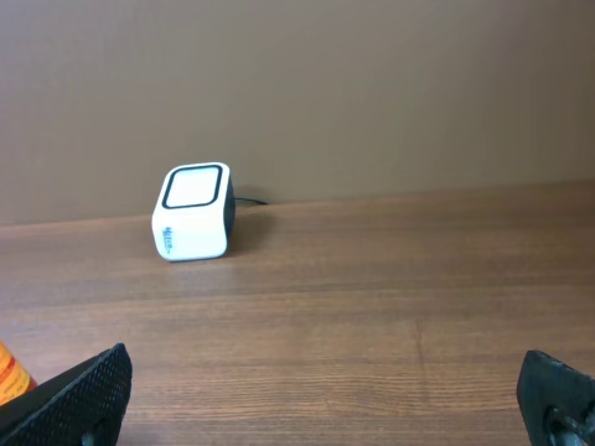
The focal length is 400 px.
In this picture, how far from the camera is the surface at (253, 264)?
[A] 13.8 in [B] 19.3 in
[B] 19.3 in
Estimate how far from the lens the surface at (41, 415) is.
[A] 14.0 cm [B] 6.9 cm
[B] 6.9 cm
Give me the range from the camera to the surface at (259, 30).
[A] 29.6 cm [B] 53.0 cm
[B] 53.0 cm
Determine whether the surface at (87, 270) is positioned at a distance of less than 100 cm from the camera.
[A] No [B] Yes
[B] Yes
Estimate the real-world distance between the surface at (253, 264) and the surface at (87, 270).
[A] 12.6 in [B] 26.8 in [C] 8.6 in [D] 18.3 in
[C] 8.6 in
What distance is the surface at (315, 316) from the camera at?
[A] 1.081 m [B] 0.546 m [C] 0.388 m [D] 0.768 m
[C] 0.388 m
